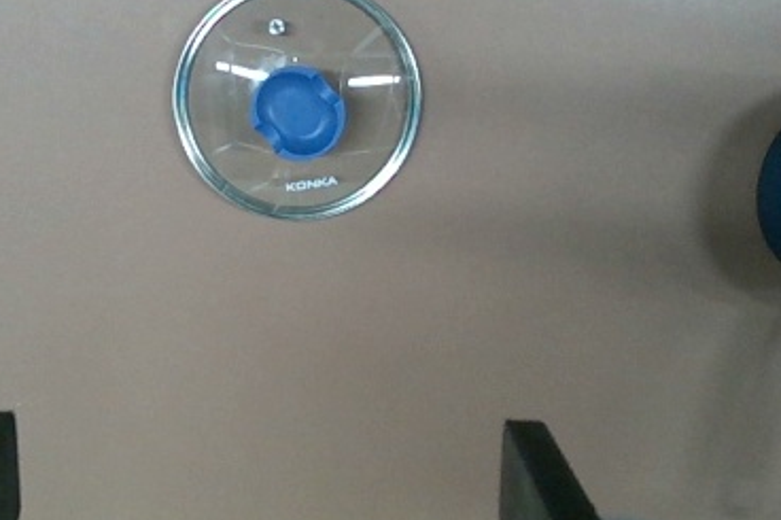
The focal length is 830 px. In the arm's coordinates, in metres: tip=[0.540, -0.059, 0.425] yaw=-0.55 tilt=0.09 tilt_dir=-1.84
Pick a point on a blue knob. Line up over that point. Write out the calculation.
Blue knob: pixel (298, 113)
Where the gripper would land: (282, 154)
Offset right in the image ≈ 0.010 m
Offset up in the image ≈ 0.026 m
Image right, in the arm's axes = (cos(yaw), sin(yaw)) = (cos(-0.55), sin(-0.55)) = (0.853, -0.523)
Image up, in the arm's axes = (-sin(yaw), cos(yaw)) = (0.523, 0.853)
Move = offset right × image right + offset up × image up = 0.010 × (0.853, -0.523) + 0.026 × (0.523, 0.853) = (0.022, 0.017) m
New position = tip + move = (0.540, -0.059) + (0.022, 0.017) = (0.562, -0.042) m
Distance to move = √(0.022² + 0.017²) = 0.028 m
Lined up before moving (within 0.02 m)? 0.028 ≥ 0.02, so no
